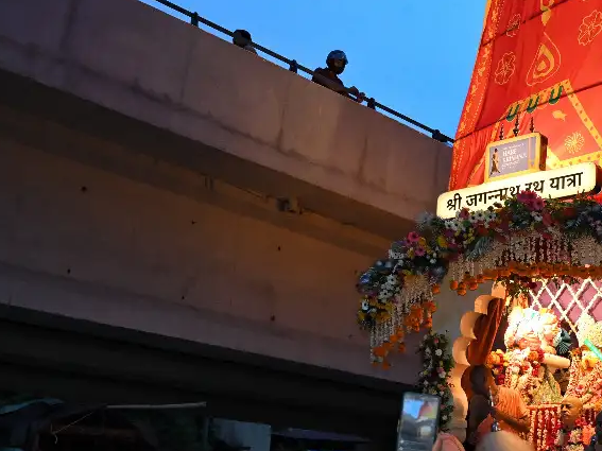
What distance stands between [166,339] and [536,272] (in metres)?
5.53

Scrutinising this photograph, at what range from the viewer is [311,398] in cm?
1540

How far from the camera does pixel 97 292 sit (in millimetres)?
11946

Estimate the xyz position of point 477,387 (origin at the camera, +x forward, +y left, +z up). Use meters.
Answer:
(9.89, -2.04, -1.88)

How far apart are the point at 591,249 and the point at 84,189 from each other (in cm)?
702

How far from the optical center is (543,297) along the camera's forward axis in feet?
35.5

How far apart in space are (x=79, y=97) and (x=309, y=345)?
5.45 metres

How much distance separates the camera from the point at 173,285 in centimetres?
1276

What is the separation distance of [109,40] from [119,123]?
104cm

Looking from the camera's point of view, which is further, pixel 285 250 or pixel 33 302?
pixel 285 250

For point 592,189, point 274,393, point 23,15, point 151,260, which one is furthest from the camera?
point 274,393

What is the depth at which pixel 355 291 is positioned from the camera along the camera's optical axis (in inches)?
588

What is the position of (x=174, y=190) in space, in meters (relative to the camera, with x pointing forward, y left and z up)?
(13.07, 1.79, 0.50)

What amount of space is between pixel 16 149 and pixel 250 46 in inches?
133

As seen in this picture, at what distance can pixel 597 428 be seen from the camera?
755 cm

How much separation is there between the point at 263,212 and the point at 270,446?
20.2 ft

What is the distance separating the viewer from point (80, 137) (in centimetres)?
1216

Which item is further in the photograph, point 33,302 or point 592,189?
point 33,302

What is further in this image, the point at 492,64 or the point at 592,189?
the point at 492,64

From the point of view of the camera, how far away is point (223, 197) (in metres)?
13.5

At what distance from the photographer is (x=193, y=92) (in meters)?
11.8

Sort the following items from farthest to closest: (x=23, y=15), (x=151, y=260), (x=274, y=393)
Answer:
(x=274, y=393)
(x=151, y=260)
(x=23, y=15)

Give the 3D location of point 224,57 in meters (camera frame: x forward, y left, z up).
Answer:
(12.02, 0.99, 2.25)
